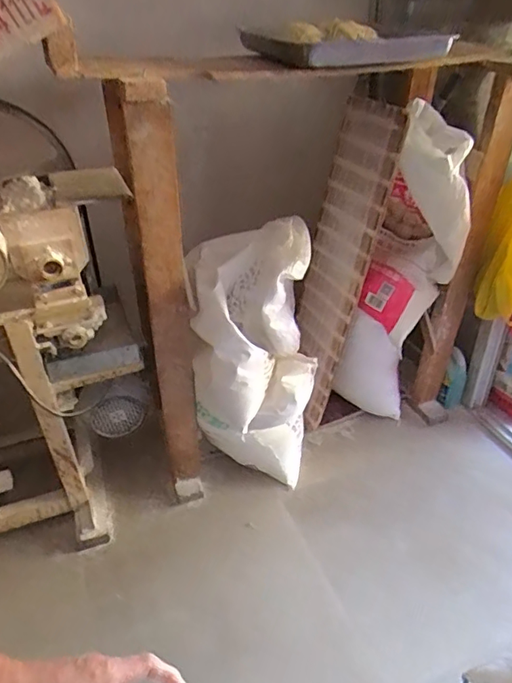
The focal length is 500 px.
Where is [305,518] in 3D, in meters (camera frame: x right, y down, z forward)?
(0.144, 0.513, 1.459)

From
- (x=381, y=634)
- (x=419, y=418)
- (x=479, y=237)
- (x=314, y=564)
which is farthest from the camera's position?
(x=419, y=418)

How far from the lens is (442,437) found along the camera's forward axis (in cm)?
166.2

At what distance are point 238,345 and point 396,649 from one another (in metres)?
0.778

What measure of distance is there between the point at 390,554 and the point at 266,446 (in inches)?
17.76

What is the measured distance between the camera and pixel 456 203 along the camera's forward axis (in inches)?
50.08

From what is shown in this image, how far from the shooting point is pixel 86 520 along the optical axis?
1395mm

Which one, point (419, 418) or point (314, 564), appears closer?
point (314, 564)

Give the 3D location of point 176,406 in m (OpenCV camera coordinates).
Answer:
(-0.223, 0.183, 1.407)

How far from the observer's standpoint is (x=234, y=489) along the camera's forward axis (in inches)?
60.37

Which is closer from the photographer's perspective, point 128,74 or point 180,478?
point 128,74

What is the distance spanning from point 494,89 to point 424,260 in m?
0.463

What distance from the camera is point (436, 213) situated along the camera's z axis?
1.334 m

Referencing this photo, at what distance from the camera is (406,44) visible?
2.651 feet

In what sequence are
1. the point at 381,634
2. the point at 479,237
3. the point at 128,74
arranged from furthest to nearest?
the point at 479,237
the point at 381,634
the point at 128,74

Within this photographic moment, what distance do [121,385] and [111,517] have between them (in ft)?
1.234

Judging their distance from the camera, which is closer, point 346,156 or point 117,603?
point 117,603

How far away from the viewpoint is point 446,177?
124.5cm

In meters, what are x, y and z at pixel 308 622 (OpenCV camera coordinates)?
(0.125, 0.676, 1.210)

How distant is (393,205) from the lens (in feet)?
4.723

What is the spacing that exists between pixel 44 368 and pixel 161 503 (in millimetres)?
551

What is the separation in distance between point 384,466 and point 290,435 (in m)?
0.349

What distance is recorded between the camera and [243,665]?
1155 mm
